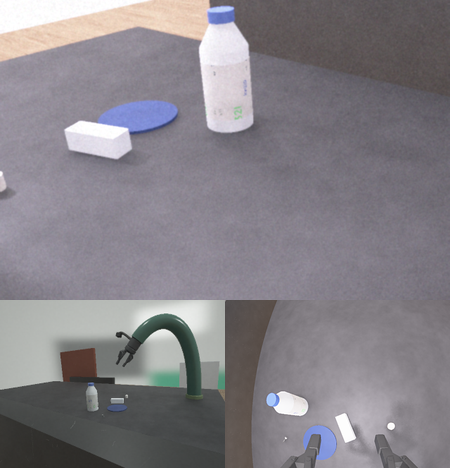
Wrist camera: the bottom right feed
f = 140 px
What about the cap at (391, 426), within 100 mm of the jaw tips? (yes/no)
no

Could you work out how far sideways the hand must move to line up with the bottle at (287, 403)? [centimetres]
left by 13.6 cm

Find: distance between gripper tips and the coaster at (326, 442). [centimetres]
~23.7 cm

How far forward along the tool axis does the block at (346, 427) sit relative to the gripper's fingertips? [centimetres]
~16.0 cm

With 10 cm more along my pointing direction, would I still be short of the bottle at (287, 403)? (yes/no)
yes

